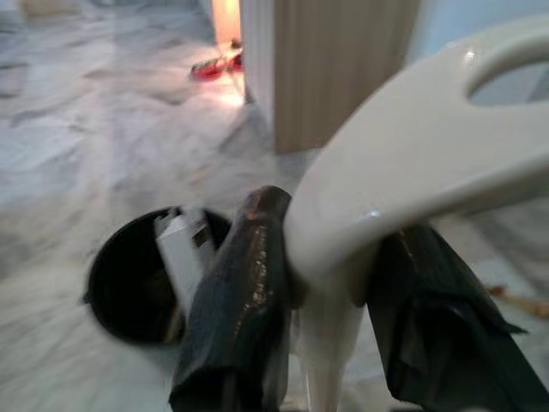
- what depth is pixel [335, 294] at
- around 7.3 centimeters
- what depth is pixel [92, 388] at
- around 81.3 centimeters
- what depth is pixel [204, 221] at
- around 70.4 centimeters
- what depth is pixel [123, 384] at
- around 81.4 centimeters
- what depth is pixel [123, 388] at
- around 81.2 centimeters
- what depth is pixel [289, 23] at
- around 98.3 centimeters
